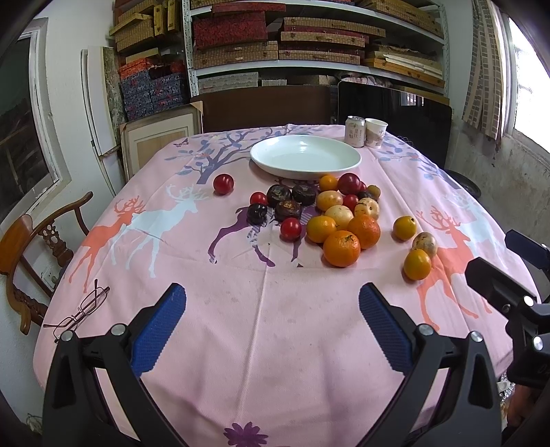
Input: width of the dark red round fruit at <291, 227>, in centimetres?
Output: 2.8 centimetres
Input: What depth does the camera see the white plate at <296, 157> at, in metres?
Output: Close to 0.500 metres.
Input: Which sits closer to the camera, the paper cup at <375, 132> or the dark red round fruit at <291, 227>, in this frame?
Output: The dark red round fruit is closer to the camera.
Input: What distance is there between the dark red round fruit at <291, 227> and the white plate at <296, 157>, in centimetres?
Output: Close to 27.8 centimetres.
